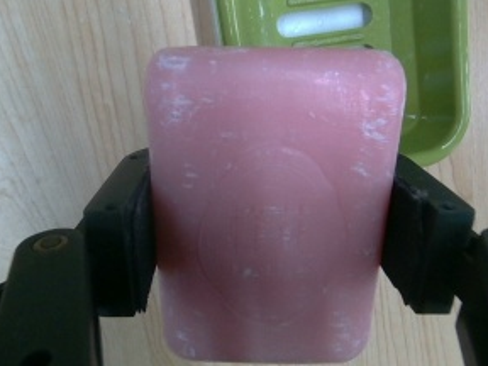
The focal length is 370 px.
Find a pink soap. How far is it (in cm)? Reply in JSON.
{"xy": [275, 119], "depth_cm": 6.2}
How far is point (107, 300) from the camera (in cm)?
6.5
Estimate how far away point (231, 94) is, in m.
0.06
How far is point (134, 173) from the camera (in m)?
0.07
